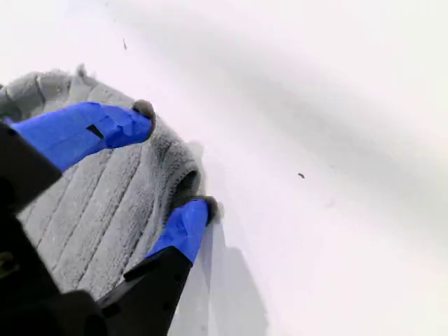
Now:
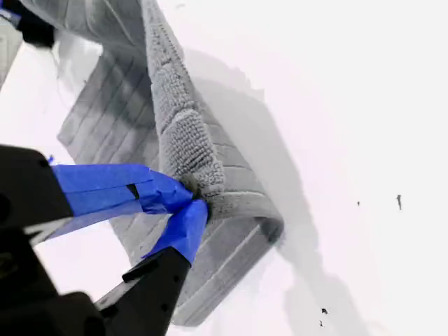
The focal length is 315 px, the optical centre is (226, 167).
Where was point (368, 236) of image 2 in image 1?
out of view
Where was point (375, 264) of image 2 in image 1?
out of view
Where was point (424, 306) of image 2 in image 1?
out of view
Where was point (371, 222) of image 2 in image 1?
out of view
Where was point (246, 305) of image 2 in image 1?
out of view
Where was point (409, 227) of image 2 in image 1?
out of view
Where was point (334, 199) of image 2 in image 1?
out of view
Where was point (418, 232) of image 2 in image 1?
out of view
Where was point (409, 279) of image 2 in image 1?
out of view
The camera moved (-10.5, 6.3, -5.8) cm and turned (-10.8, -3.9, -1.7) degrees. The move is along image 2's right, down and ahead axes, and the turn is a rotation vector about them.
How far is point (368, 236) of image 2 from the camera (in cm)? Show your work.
Match in image 1: out of view, so can't triangulate
Estimated depth ≈ 21.4 cm
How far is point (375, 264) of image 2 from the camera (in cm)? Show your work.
Match in image 1: out of view, so can't triangulate
Estimated depth ≈ 20.8 cm
